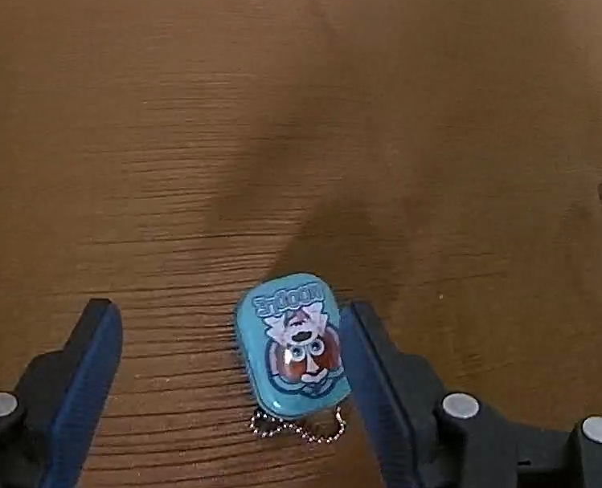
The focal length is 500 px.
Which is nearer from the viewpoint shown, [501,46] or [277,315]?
[277,315]

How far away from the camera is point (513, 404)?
0.172 metres

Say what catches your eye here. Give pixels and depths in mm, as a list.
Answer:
- small blue keychain tin (296,351): 141 mm
- brown table (157,72): 188 mm

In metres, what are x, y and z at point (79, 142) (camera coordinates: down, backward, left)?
(-0.036, -0.167, 0.081)

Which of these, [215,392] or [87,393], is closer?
[87,393]

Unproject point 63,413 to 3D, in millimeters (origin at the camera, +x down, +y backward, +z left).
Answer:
(30, -74, 39)

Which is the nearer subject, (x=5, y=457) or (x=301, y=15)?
(x=5, y=457)

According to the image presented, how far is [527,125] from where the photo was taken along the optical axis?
0.236m

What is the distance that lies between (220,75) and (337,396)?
0.134m

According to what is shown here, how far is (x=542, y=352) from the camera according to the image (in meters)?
0.185

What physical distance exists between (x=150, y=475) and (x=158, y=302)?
5.6 centimetres

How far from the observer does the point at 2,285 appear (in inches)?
5.50

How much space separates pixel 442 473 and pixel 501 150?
7.29 inches

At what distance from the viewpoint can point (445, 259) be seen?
7.45 inches

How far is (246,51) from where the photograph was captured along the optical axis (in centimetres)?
20.5

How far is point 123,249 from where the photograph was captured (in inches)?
6.17

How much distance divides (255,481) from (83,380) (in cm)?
7.9

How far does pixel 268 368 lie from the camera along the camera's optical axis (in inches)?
5.45
